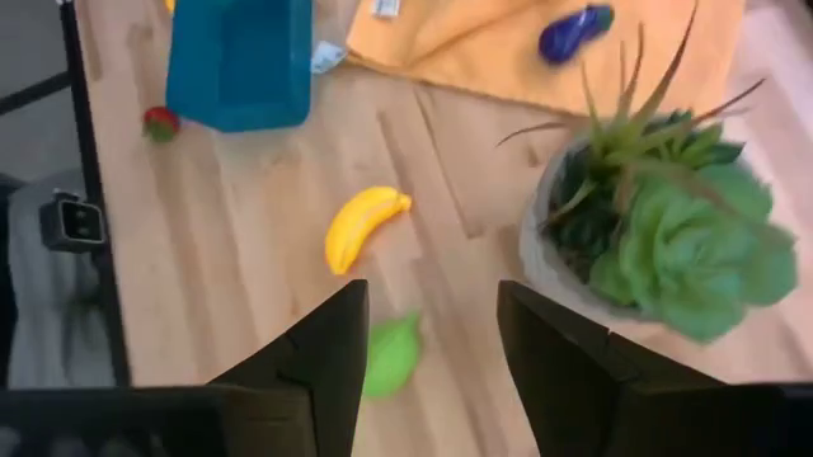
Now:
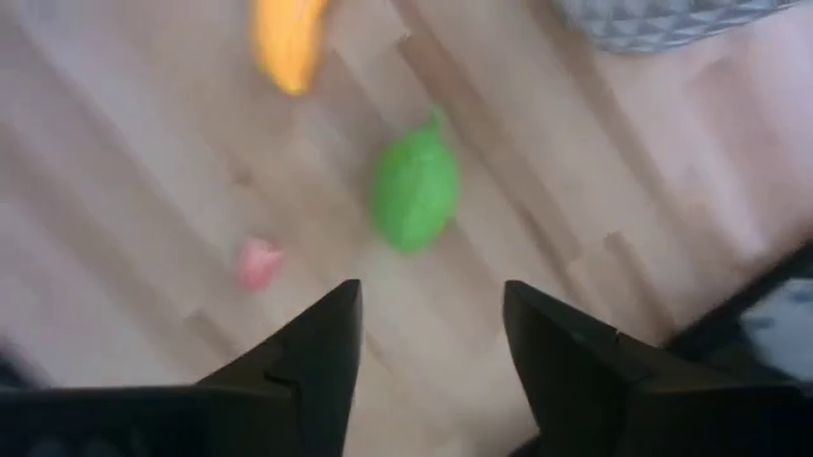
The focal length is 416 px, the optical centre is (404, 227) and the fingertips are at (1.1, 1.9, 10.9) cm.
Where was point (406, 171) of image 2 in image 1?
[382, 342]
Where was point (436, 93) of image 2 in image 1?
[427, 297]
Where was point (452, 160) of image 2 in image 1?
[416, 344]
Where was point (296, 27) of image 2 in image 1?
[349, 240]
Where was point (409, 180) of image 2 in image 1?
[380, 348]
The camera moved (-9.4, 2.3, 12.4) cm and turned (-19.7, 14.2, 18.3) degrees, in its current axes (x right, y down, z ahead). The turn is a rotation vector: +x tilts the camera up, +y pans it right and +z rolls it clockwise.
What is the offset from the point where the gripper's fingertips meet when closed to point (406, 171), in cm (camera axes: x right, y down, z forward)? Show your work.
In image 1: (382, 342)
Lens distortion: small
Without the rotation = (382, 342) rotated by (19.7, -14.2, -18.3) degrees = (294, 217)
Parallax in x = 294 - 406 = -112 px
Pixels from centre = 294 - 404 = -110 px
Depth = (focal length * move right - pixels from centre * move ahead) / parallax = (416 * (-9.4) - (-110) * 12.4) / (-112) = (-3910.4 - (-1364)) / (-112) = -2546.4 / (-112) = 22.7 cm
Right of the camera = (x - centre x) * depth / focal length = (406 - 404) * 22.7 / 416 = 0.1 cm
Down from the camera = (y - centre y) * depth / focal length = (171 - 227) * 22.7 / 416 = -3.1 cm
From the fingertips = (right, down, depth) - fingertips = (0.1, -3.1, 22.7) - (1.1, 1.9, 10.9) = (-1.0, -5.0, 11.8) cm
Between the fingers? no
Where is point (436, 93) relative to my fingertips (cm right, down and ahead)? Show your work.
In image 1: (427, 297)
Lens distortion: small
Without the rotation = (427, 297) rotated by (19.7, -14.2, -18.3) degrees = (322, 160)
Parallax in x = 322 - 436 = -114 px
Pixels from centre = 322 - 404 = -82 px
Depth = (focal length * move right - pixels from centre * move ahead) / parallax = (416 * (-9.4) - (-82) * 12.4) / (-114) = (-3910.4 - (-1016.8)) / (-114) = -2893.6 / (-114) = 25.4 cm
Right of the camera = (x - centre x) * depth / focal length = (436 - 404) * 25.4 / 416 = 2.0 cm
Down from the camera = (y - centre y) * depth / focal length = (93 - 227) * 25.4 / 416 = -8.2 cm
From the fingertips = (right, down, depth) - fingertips = (2.0, -8.2, 25.4) - (1.1, 1.9, 10.9) = (0.9, -10.1, 14.5) cm
Between the fingers? no
